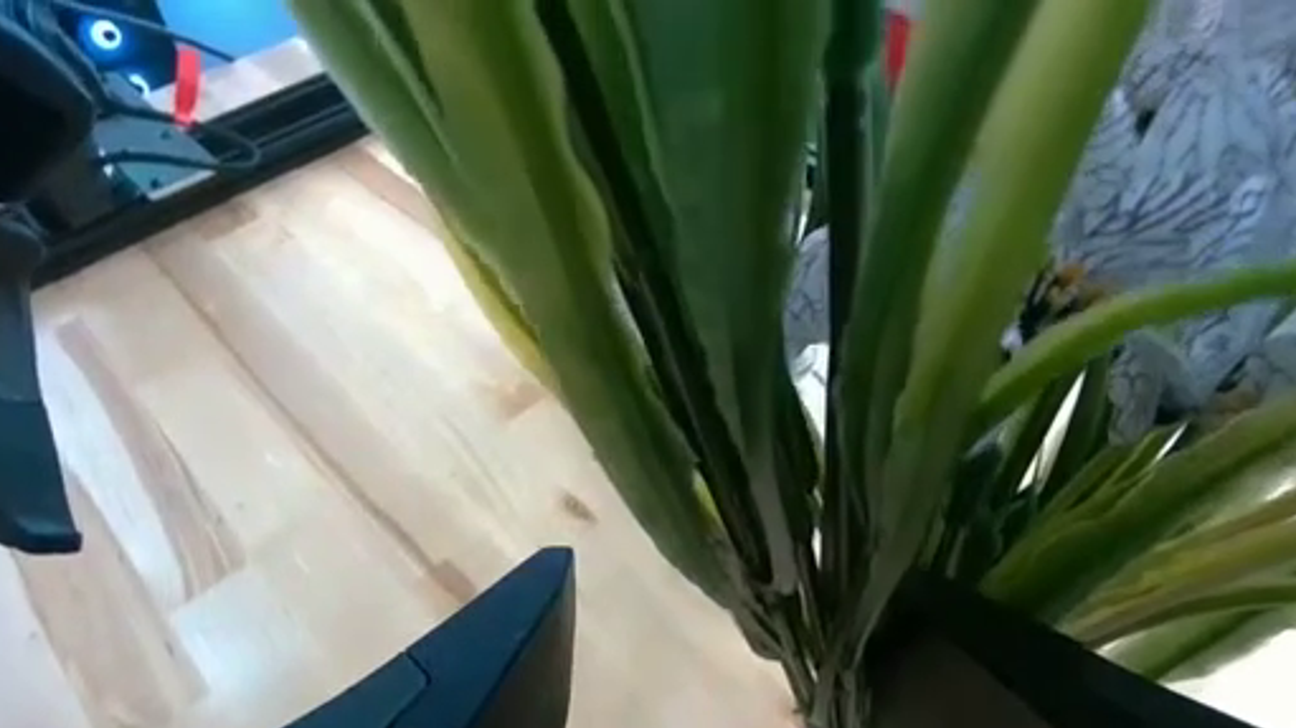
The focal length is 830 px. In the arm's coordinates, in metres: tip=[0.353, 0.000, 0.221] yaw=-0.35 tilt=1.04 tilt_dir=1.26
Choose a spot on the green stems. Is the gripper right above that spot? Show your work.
Green stems: pixel (815, 610)
Spot straight below the gripper: (737, 588)
Gap right in the image ~ 0.008 m
Gap up in the image ~ -0.009 m
Image right, in the arm's axes = (cos(yaw), sin(yaw)) = (cos(-0.35), sin(-0.35)) = (0.939, -0.343)
Image up, in the arm's axes = (-sin(yaw), cos(yaw)) = (0.343, 0.939)
Move = gap right * image right + gap up * image up = 0.008 * (0.939, -0.343) + (-0.009) * (0.343, 0.939) = (0.004, -0.011) m
Goal = tip + move = (0.353, 0.000) + (0.004, -0.011) = (0.357, -0.011) m
Length of the move = sqrt(0.004**2 + (-0.011)**2) = 0.012 m
Lined up (within 0.02 m)? 0.012 < 0.02, so yes
